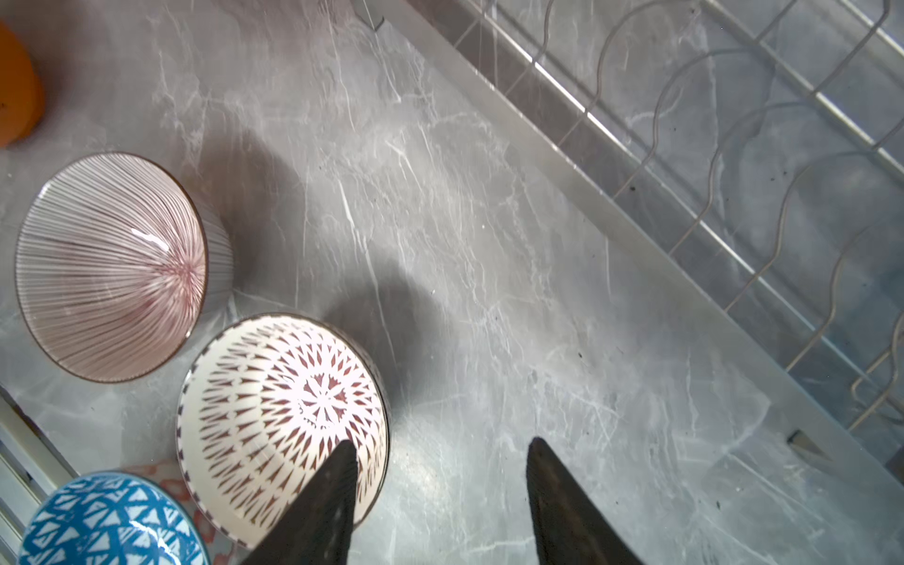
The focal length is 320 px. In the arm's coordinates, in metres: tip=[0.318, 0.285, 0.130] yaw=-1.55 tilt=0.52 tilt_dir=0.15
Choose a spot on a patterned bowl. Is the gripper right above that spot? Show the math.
Patterned bowl: pixel (280, 391)
Spot straight below the gripper: (457, 367)
Offset right in the image ≈ -0.115 m
Offset up in the image ≈ -0.015 m
Image right, in the arm's axes = (cos(yaw), sin(yaw)) = (cos(-1.55), sin(-1.55)) = (0.021, -1.000)
Image up, in the arm's axes = (-sin(yaw), cos(yaw)) = (1.000, 0.021)
Move = offset right · image right + offset up · image up = -0.115 · (0.021, -1.000) + (-0.015) · (1.000, 0.021) = (-0.017, 0.115) m
Target = tip + move = (0.318, 0.285) + (-0.017, 0.115) = (0.301, 0.400) m
Distance to move = √((-0.017)² + 0.115²) = 0.116 m
Lined up (within 0.02 m)? 0.116 ≥ 0.02, so no
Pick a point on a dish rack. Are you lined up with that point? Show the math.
Dish rack: pixel (673, 107)
Spot straight below the gripper: (457, 367)
Offset right in the image ≈ 0.140 m
Offset up in the image ≈ 0.159 m
Image right, in the arm's axes = (cos(yaw), sin(yaw)) = (cos(-1.55), sin(-1.55)) = (0.021, -1.000)
Image up, in the arm's axes = (-sin(yaw), cos(yaw)) = (1.000, 0.021)
Move = offset right · image right + offset up · image up = 0.140 · (0.021, -1.000) + 0.159 · (1.000, 0.021) = (0.162, -0.137) m
Target = tip + move = (0.318, 0.285) + (0.162, -0.137) = (0.480, 0.148) m
Distance to move = √(0.162² + (-0.137)²) = 0.212 m
Lined up (within 0.02 m)? 0.212 ≥ 0.02, so no
